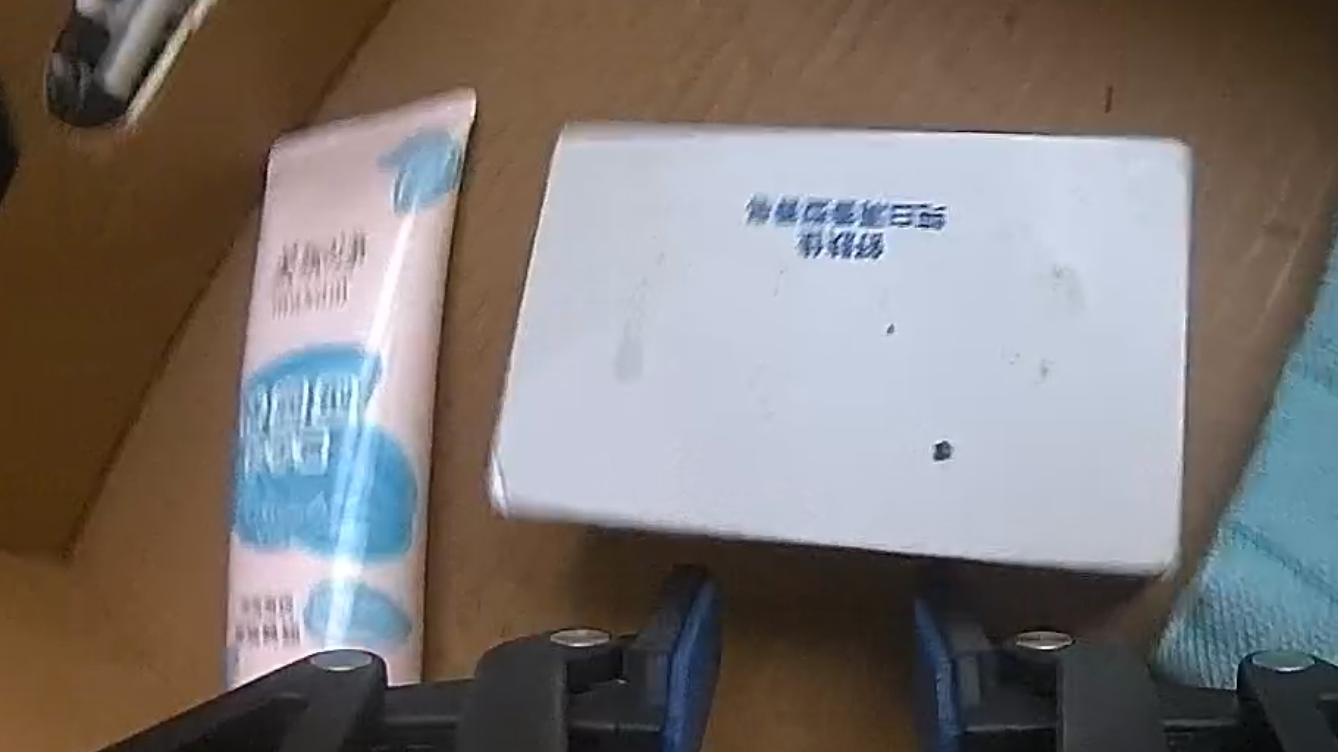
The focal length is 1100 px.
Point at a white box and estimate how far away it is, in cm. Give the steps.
Pixel: (931, 348)
Edge pixels: (517, 328), (1186, 358)
Span in pixels = √((1186 − 517)² + (358 − 328)²) = 670 px
Real span ≈ 9.5 cm
Distance = focal length × real span ÷ span in pixels = 1100 × 9.5 ÷ 670 = 15.6 cm
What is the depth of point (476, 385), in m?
0.200
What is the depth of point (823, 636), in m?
0.177
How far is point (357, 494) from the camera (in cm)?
17.6
